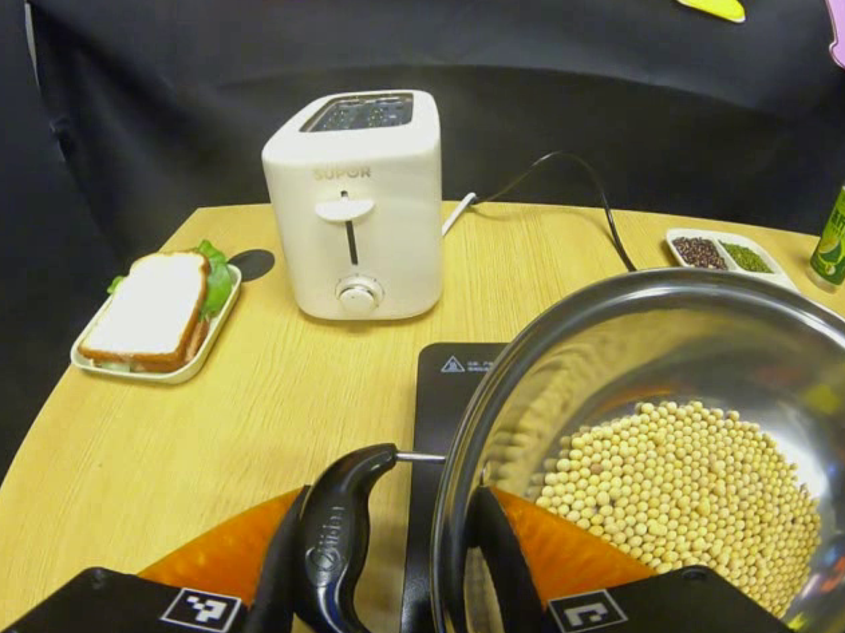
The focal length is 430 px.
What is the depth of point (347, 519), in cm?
11.6
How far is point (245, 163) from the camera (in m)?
0.500
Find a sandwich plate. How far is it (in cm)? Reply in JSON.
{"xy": [111, 368], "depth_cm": 26.7}
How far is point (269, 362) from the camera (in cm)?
29.8
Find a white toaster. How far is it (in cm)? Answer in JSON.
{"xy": [355, 151], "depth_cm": 23.8}
